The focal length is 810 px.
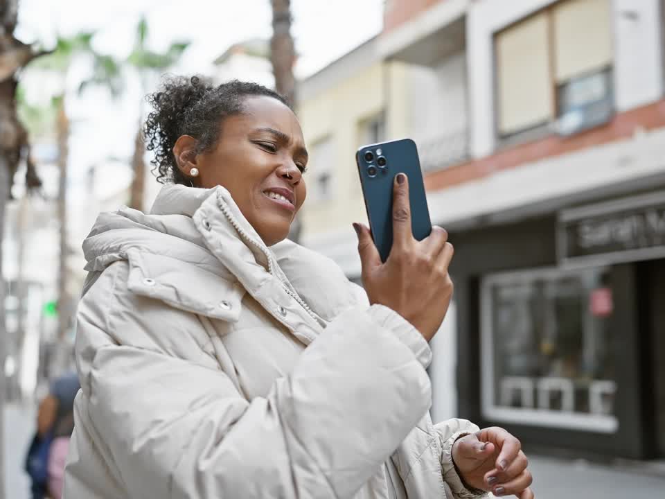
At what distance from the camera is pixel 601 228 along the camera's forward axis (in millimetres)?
11559

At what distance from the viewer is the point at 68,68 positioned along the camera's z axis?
79.0 ft

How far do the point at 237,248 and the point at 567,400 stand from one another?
39.9 feet

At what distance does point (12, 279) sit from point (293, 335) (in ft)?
154

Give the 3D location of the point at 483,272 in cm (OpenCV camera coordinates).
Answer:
(263, 40, 1404)

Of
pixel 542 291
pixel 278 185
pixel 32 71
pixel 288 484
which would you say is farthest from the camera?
pixel 32 71

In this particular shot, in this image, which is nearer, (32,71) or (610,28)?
(610,28)

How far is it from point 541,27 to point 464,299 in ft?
16.0

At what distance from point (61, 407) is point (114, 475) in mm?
4108

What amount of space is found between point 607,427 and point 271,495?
37.5 feet

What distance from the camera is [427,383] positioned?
126cm

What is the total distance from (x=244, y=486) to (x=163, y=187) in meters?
0.70

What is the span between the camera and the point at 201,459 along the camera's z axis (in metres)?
1.17

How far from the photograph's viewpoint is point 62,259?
21.7 meters

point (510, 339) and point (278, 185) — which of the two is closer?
point (278, 185)

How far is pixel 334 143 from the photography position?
19.0 m

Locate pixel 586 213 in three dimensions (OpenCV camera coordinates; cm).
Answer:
(375, -54, 1187)

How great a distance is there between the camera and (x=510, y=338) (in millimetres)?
14034

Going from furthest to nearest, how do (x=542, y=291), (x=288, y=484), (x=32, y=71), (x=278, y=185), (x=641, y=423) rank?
(x=32, y=71) > (x=542, y=291) > (x=641, y=423) > (x=278, y=185) > (x=288, y=484)

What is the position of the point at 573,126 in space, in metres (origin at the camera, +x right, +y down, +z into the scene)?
(3.56, -1.82, 11.87)

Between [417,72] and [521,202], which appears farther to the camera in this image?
[417,72]

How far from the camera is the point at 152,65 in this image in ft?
71.3

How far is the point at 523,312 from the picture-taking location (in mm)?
13736
